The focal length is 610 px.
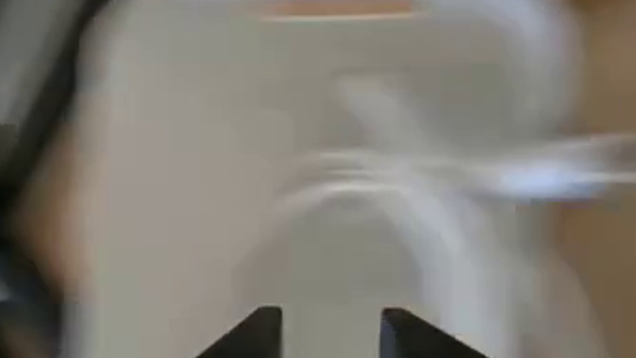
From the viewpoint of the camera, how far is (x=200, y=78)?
210 mm

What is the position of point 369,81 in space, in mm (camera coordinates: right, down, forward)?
(18, -34, 224)

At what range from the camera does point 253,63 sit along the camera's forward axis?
0.683 feet

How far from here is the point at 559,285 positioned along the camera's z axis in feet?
0.743

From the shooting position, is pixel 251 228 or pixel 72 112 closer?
pixel 251 228

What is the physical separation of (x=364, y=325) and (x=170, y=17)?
13.4 cm

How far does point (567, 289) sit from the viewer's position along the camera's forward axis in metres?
0.225

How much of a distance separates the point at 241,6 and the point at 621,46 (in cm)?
13.3

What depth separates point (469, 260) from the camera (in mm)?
225

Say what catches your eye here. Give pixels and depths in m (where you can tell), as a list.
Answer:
- white bin (224, 108): 0.219 m
- white coiled cable (467, 202)

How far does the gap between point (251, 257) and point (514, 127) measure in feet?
0.360

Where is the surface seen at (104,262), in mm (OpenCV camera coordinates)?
(-77, 30, 211)

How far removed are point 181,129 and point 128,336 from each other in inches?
3.16

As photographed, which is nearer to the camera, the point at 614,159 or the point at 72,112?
the point at 614,159

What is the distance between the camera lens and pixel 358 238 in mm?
239

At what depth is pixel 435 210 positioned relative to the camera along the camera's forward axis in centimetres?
22.7

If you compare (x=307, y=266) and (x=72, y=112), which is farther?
(x=72, y=112)

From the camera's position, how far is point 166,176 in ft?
0.730
